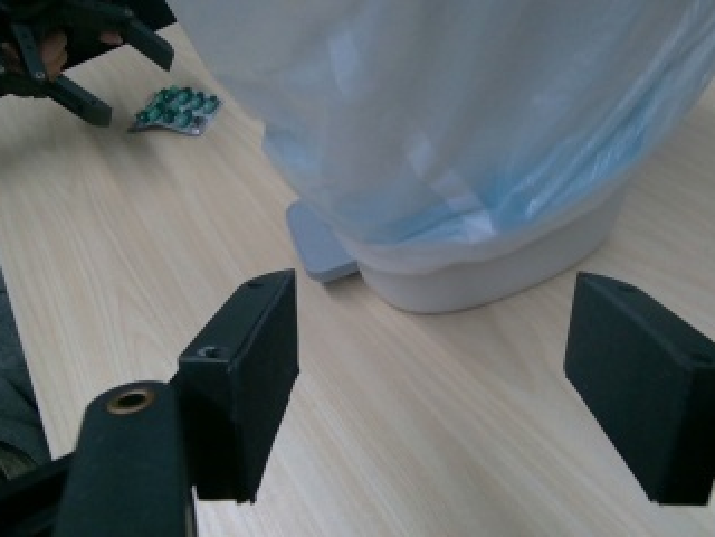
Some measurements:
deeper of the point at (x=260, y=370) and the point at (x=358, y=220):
the point at (x=358, y=220)
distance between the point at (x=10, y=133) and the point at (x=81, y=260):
229 millimetres
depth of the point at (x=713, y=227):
302 millimetres
